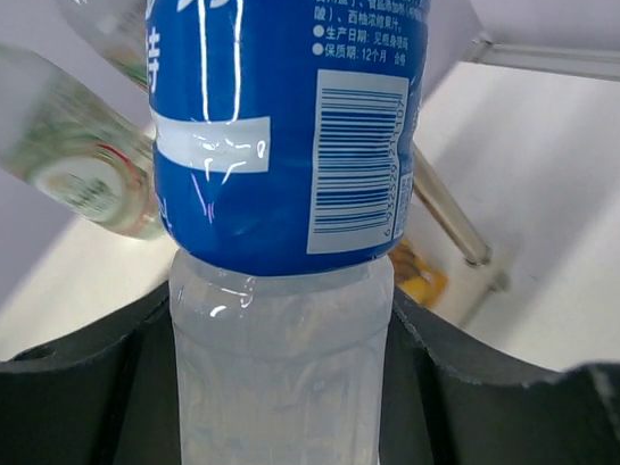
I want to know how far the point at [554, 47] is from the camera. Estimated at 65.7 centimeters.
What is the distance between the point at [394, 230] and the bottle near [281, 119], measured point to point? approx 3.4 centimeters
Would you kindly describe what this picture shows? A clear plastic bottle with a blue label bearing Chinese text and a barcode is seen up close between black gripper fingers, with other blurry bottles and a metal bar behind it.
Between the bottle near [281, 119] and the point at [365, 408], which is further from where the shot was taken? The point at [365, 408] is the farther one.
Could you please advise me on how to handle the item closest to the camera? Please hold it firmly around its sides without squeezing too hard, as the clear plastic could bend.
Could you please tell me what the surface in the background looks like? The background surface looks pale and whitish, and it is out of focus.
